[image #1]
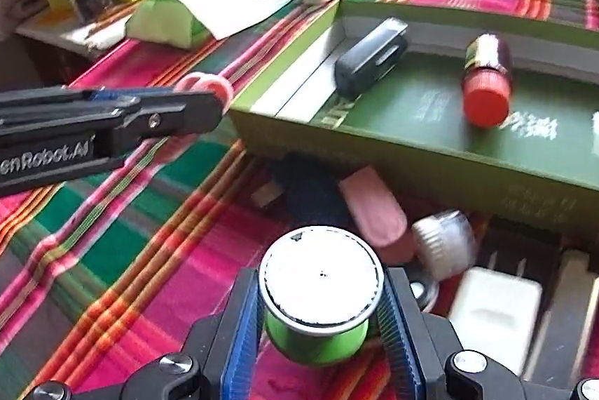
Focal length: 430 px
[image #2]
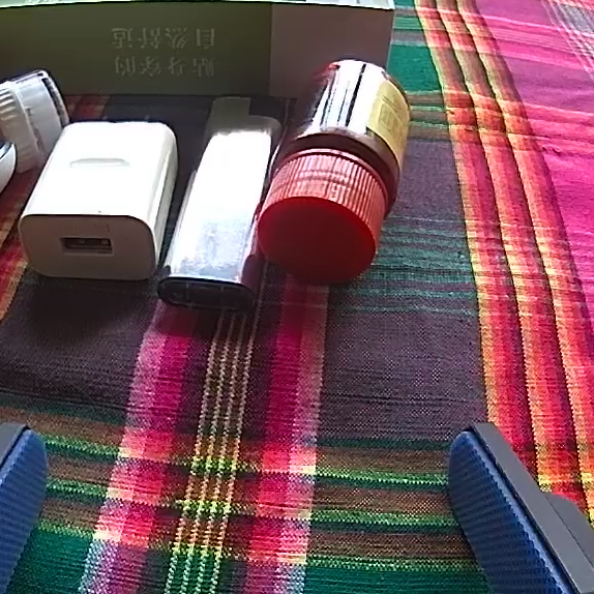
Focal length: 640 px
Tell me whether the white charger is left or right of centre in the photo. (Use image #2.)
Left.
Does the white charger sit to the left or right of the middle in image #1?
Right.
